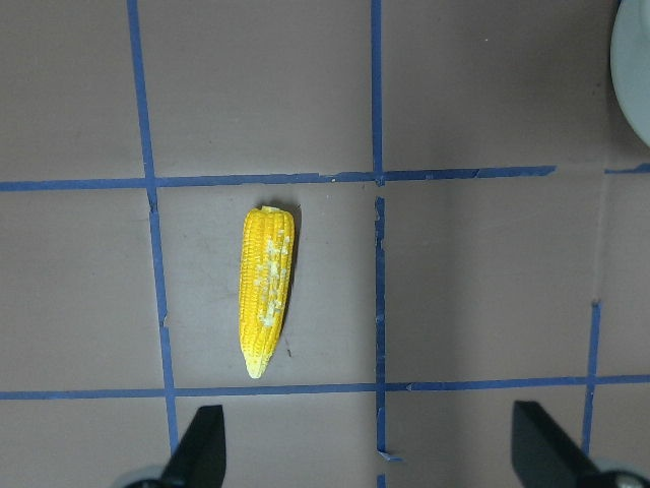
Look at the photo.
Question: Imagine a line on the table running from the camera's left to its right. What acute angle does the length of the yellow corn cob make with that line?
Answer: 85 deg

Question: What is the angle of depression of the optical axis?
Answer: 79 deg

